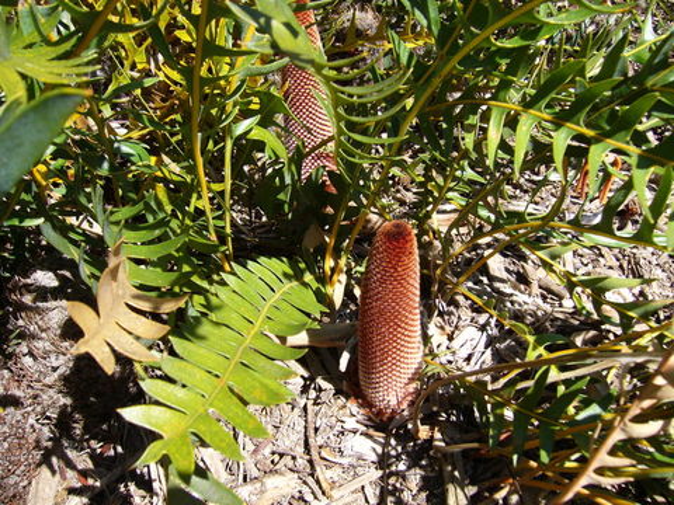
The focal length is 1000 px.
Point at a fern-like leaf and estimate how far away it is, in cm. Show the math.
Pixel: (228, 362)
Edge pixels: (143, 463), (295, 264)
Apparent span = √((295 − 143)² + (463 − 264)²) = 250 px
Real span ≈ 15.9 cm
Depth = focal length × real span / apparent span = 1000 × 15.9 / 250 = 63.6 cm
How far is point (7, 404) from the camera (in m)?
0.74
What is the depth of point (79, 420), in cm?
75.7
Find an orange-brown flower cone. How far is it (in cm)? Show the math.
Pixel: (391, 323)
Edge pixels: (386, 420), (395, 220)
Apparent span = √((395 − 386)² + (420 − 220)²) = 200 px
Real span ≈ 14.6 cm
Depth = focal length × real span / apparent span = 1000 × 14.6 / 200 = 73.0 cm
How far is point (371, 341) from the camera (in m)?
0.75
